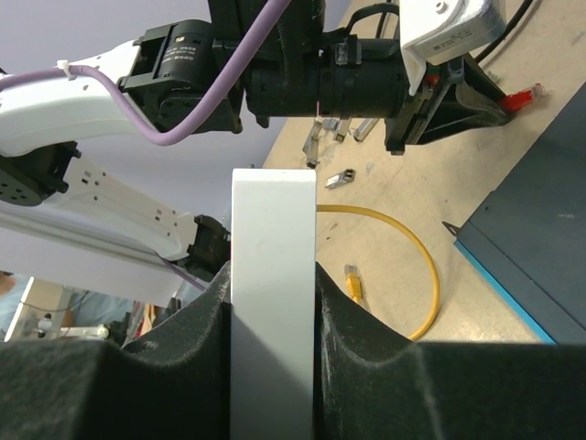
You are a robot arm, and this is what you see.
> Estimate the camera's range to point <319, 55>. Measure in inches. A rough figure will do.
11 inches
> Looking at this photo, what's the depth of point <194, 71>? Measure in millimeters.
276 millimeters
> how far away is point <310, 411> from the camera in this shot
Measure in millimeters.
99 millimeters
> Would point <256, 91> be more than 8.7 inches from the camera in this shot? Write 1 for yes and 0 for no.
1
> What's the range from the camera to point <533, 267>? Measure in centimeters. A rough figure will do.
24 centimeters
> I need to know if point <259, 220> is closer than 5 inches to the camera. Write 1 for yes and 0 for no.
1
